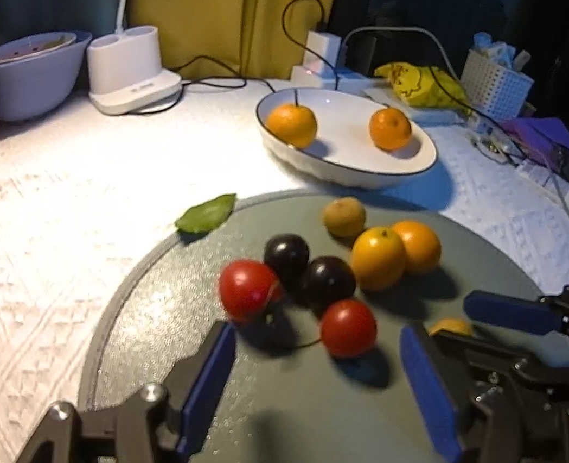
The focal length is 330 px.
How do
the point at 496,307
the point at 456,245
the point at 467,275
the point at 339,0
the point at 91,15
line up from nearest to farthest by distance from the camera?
the point at 496,307, the point at 467,275, the point at 456,245, the point at 91,15, the point at 339,0

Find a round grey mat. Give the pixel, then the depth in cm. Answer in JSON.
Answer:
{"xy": [318, 438], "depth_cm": 12.3}

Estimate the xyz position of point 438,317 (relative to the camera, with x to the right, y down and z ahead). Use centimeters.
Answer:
(9.2, 5.1, 18.0)

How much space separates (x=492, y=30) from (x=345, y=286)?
80.8 cm

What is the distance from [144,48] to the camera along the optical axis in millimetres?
322

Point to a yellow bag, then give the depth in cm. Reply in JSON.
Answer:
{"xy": [420, 85], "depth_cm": 38.9}

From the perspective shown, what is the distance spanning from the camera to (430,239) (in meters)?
0.186

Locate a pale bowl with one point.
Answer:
(36, 74)

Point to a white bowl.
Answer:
[356,166]

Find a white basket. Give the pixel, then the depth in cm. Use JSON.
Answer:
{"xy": [493, 82], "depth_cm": 41.8}

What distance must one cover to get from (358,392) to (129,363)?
109 millimetres

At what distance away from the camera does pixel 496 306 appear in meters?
0.156

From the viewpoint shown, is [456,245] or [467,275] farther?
[456,245]

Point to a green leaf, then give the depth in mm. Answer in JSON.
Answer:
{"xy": [206, 216], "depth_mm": 216}

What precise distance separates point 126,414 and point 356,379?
0.371 ft

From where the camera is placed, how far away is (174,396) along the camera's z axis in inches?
2.94

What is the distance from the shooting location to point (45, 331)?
135 millimetres

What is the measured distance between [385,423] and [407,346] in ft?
0.179

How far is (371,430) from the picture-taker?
5.03 inches

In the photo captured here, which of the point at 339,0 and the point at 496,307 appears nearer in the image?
the point at 496,307

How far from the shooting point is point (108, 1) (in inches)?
10.79

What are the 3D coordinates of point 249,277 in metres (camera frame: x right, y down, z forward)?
(-0.016, 0.021, 0.150)

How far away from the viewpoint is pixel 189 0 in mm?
327
